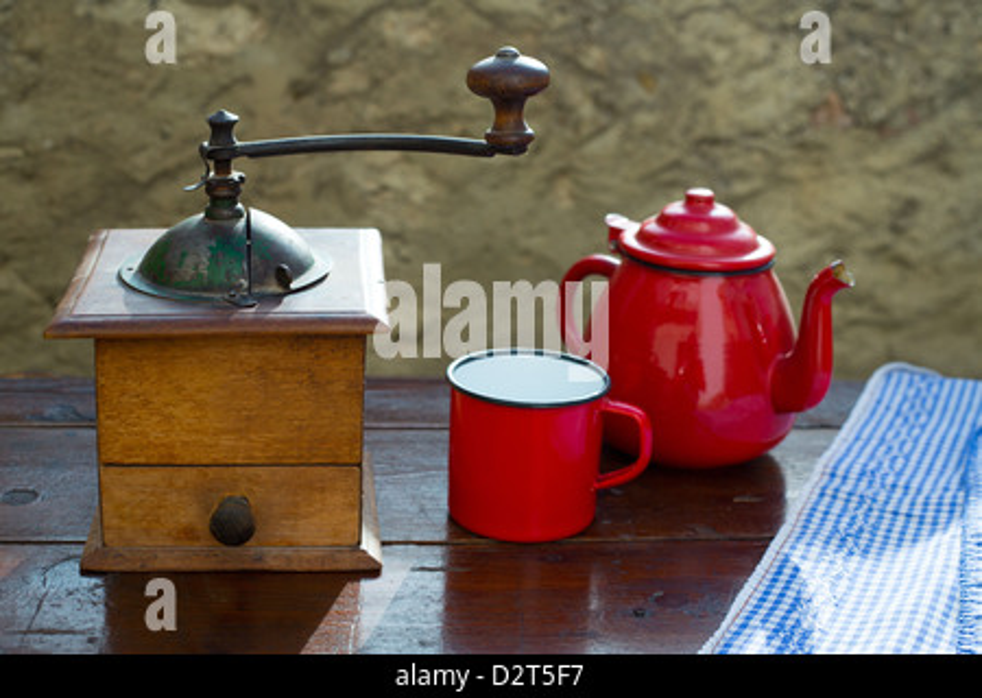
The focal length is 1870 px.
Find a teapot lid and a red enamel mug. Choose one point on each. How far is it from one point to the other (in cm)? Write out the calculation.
Teapot lid: at (697, 238), depth ≈ 94.6 cm
Red enamel mug: at (531, 443), depth ≈ 87.2 cm
Gap in the image plane ≈ 13.2 cm
Depth gap = 94.6 − 87.2 = 7.4 cm
Total distance = √(gap in the image plane² + depth gap²) = √(13.2² + 7.4²) = 15.1 cm
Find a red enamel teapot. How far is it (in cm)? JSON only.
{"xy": [703, 334], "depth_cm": 94.0}
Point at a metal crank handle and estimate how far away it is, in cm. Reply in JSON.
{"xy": [481, 81], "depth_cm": 85.4}
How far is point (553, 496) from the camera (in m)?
0.89
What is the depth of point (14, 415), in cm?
100.6
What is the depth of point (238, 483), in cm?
85.8
